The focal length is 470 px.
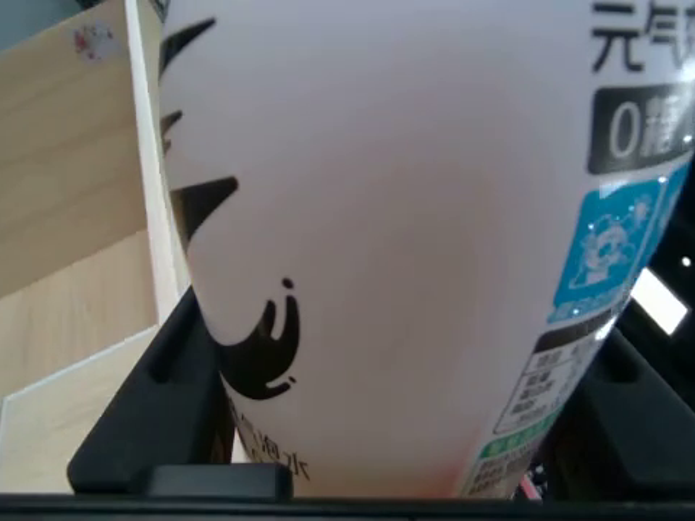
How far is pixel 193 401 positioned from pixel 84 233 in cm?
120.5

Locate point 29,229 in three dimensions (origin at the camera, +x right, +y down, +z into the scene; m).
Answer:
(-0.720, -0.070, 1.070)

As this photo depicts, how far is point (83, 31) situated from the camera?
88.1cm

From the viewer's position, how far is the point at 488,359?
2.42 inches

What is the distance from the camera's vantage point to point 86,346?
1019mm

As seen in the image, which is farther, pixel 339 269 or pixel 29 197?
pixel 29 197

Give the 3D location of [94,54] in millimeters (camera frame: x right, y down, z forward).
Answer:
(-486, -397, 908)

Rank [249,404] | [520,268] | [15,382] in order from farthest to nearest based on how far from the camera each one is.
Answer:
1. [15,382]
2. [249,404]
3. [520,268]

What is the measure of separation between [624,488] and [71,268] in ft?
4.38

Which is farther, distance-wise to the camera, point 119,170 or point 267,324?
point 119,170

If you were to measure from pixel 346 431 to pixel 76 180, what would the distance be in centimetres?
115.5

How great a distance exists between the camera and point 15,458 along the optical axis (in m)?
0.31

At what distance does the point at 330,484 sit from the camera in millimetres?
77

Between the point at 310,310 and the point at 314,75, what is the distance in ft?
0.09

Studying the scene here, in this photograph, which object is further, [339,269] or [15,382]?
[15,382]

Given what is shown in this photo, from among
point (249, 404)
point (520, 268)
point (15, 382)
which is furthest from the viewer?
point (15, 382)

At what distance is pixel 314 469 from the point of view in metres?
0.08

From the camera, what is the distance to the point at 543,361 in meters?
0.06

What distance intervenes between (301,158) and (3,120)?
112.9 centimetres

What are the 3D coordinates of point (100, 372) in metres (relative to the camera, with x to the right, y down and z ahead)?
(-0.174, 0.079, 0.333)

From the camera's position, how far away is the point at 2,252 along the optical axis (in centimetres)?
108.0

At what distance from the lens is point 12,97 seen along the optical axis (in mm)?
908
